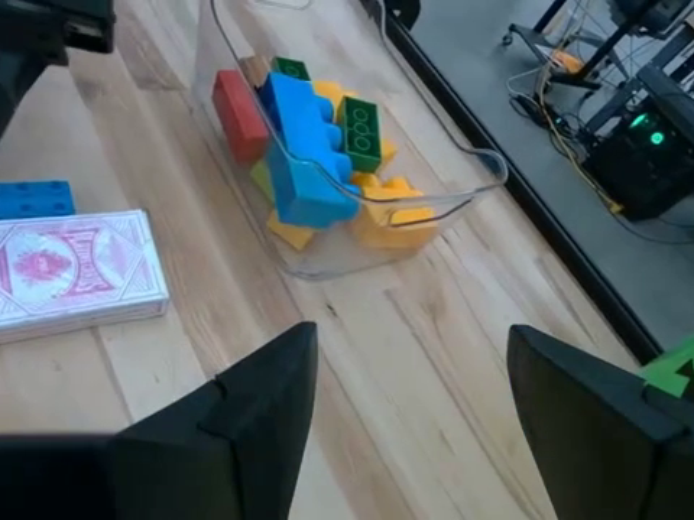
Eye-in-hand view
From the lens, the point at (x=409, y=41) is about 0.617 meters away.
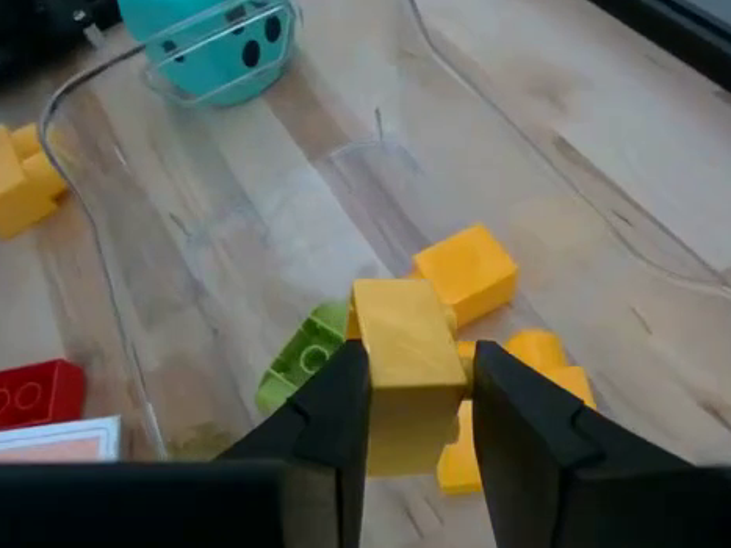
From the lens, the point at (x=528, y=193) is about 0.284 meters away.
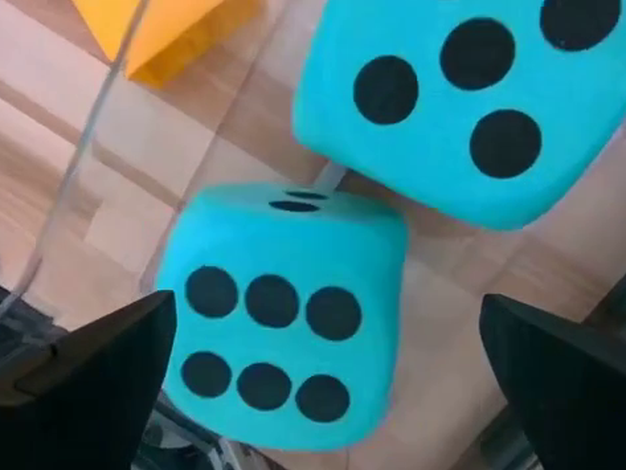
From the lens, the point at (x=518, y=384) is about 0.095 meters away.
